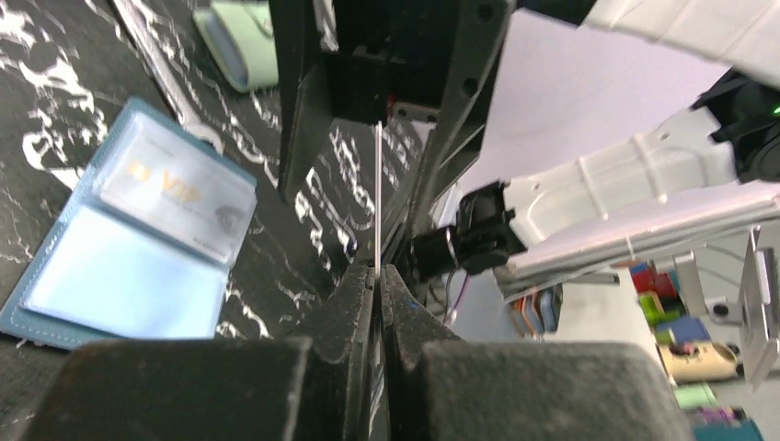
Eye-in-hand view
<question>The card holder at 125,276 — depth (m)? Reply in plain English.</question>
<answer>0.218 m or so.</answer>
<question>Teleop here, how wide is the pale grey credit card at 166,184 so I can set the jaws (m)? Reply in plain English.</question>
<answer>0.090 m, roughly.</answer>
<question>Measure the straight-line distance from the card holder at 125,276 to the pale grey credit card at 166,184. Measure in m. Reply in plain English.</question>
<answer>Straight line: 0.062 m.</answer>
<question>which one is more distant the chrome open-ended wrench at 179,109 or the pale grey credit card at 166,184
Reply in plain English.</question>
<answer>That's the chrome open-ended wrench.</answer>
